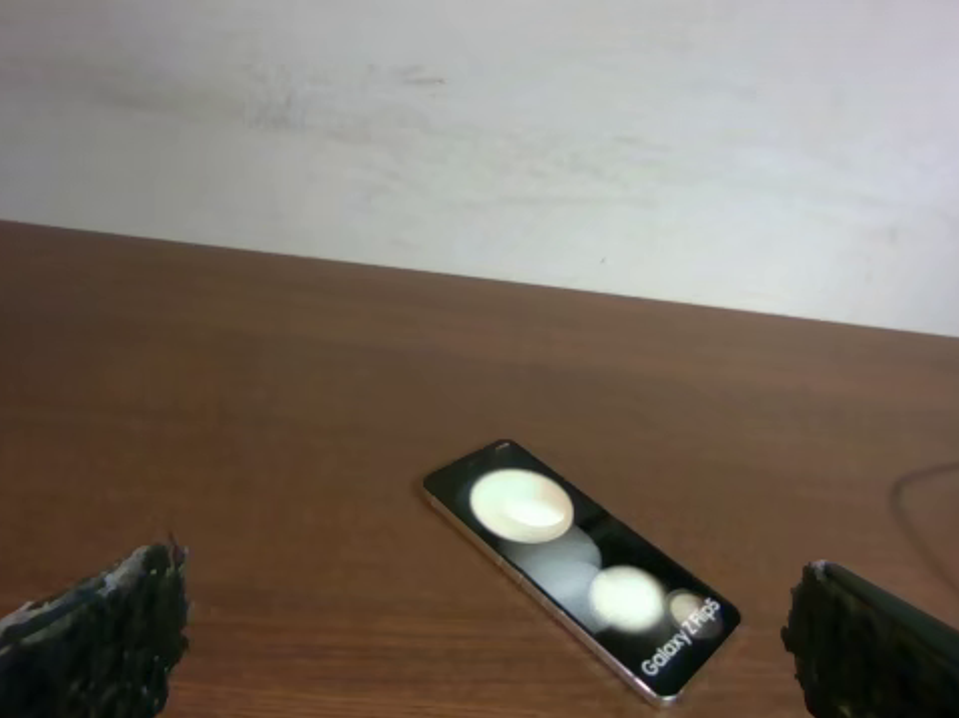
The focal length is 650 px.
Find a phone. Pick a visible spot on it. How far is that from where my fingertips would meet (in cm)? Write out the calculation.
Where the fingertips would meet: pixel (494, 593), depth ≈ 9.5 cm
Phone: pixel (649, 618), depth ≈ 30.3 cm
Forward = object depth - fingertip depth = 30.3 - 9.5 = 20.8 cm
Right of the fingertips ≈ 7.0 cm
Down from the fingertips ≈ 8.5 cm
Straight-line distance = √(forward² + right² + down²) = √(20.8² + 7.0² + 8.5²) = 23.5 cm
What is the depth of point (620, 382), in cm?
49.3
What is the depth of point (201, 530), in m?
0.314
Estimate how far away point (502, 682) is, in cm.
26.8
